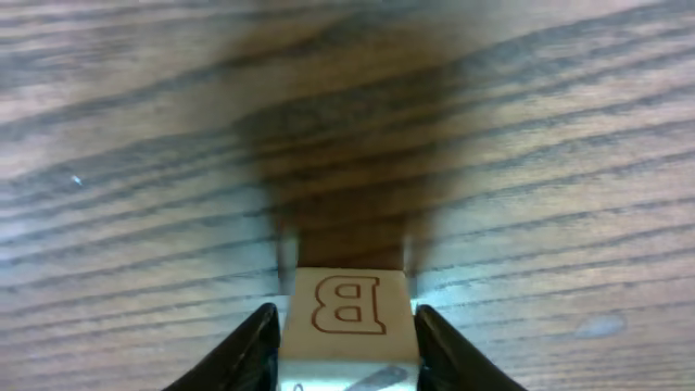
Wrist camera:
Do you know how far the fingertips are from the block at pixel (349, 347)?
19 millimeters
